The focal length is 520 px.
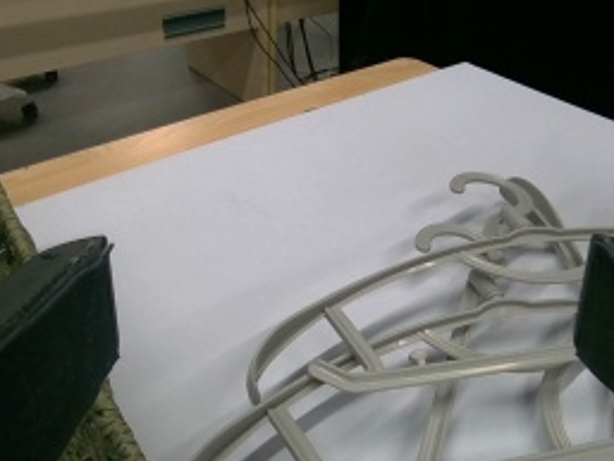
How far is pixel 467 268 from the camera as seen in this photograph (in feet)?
1.288

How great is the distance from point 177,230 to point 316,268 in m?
0.117

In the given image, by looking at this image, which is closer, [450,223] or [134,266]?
[134,266]

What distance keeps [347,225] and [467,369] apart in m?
0.165

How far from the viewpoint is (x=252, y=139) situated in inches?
20.81

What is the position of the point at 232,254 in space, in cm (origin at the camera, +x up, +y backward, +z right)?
(-1.8, -39.2, -5.6)

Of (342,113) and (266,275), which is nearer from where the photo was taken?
(266,275)

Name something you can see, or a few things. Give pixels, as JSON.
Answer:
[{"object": "hangers", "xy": [455, 359]}]

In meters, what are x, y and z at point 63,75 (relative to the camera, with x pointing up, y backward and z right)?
(0.634, -2.072, -0.995)

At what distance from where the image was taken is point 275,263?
0.387 meters

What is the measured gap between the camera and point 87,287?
0.266ft

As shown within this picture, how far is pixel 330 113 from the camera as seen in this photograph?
58.5 cm

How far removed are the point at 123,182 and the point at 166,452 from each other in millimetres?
264

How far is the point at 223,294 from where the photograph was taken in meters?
0.359

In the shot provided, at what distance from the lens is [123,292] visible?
1.168ft

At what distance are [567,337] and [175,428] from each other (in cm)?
25.4

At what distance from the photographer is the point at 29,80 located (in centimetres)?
201.0

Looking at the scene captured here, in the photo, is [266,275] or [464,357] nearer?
[464,357]
